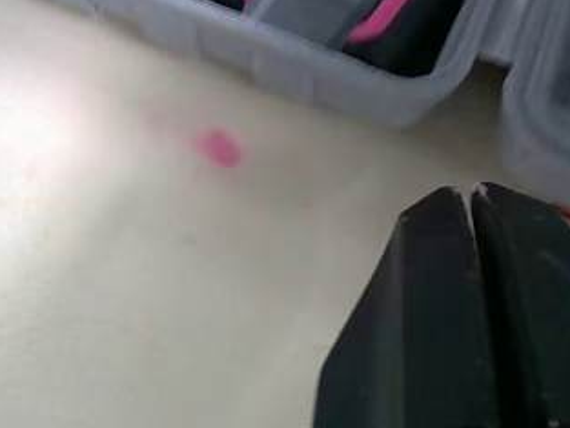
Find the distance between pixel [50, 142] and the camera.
Around 13.5 cm
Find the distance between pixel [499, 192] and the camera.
Around 8.5 cm
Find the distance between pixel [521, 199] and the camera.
Around 8.2 cm
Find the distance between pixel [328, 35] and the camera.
Around 14.4 cm
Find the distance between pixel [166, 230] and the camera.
Around 13.1 cm
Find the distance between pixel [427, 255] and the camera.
Around 7.3 cm
